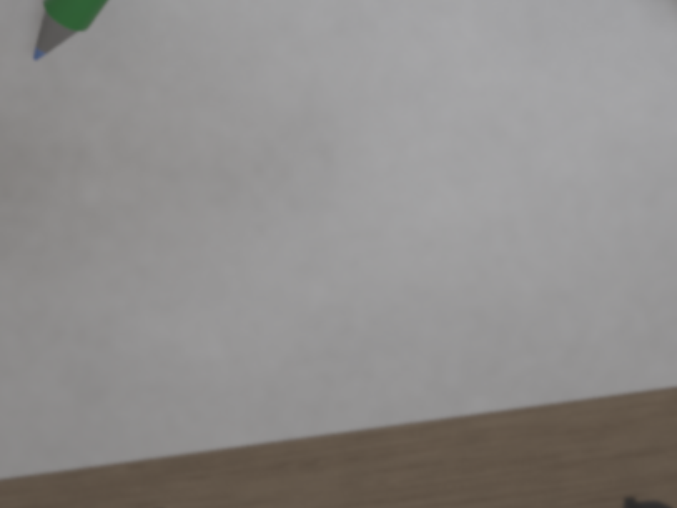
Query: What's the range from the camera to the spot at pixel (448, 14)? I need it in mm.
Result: 230 mm from the camera.
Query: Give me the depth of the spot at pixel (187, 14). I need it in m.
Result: Roughly 0.228 m from the viewpoint.
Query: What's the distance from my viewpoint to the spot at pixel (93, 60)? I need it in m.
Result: About 0.237 m.
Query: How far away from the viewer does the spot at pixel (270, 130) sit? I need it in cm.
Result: I'd estimate 25.5 cm.
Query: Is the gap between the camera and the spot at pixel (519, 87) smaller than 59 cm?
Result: Yes.
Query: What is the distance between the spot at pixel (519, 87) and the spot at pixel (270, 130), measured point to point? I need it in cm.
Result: Roughly 7.4 cm.
